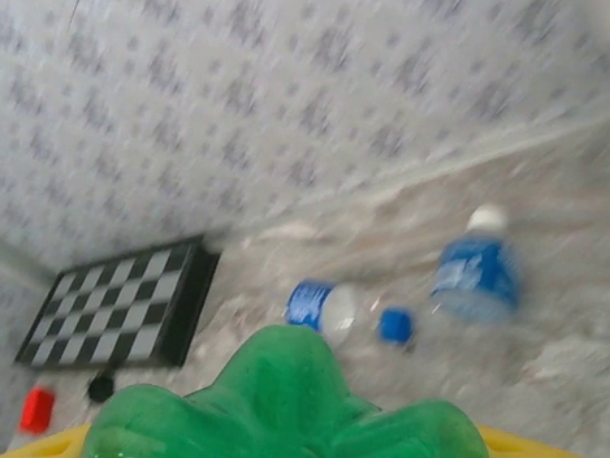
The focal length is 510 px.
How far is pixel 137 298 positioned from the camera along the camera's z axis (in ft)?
2.22

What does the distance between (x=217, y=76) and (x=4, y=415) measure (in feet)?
2.11

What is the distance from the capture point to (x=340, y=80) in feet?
1.77

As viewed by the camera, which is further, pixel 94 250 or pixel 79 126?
pixel 94 250

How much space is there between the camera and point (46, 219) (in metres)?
0.78

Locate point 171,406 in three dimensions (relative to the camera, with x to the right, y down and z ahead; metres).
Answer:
(-0.019, 0.025, 0.069)

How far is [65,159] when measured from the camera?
67.4cm

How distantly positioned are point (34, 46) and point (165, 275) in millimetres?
310

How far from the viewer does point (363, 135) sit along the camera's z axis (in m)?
0.59

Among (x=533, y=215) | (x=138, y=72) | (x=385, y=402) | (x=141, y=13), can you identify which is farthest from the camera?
(x=138, y=72)

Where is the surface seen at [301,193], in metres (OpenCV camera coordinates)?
(-0.006, -0.046, 0.677)

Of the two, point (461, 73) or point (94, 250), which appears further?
point (94, 250)

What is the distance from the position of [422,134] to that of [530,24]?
150 mm

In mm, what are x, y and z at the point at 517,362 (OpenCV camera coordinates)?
(165, 104, 400)

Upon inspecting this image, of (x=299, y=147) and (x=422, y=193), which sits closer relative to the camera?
(x=422, y=193)

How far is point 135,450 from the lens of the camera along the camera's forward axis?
0.06 m

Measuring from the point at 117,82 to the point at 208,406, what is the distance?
0.57 meters

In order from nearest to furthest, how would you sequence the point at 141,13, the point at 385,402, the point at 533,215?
1. the point at 385,402
2. the point at 533,215
3. the point at 141,13

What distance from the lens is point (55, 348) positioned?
2.367 feet

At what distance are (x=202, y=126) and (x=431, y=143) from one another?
0.27 meters

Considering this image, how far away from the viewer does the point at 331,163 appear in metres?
0.63

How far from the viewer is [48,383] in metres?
0.75
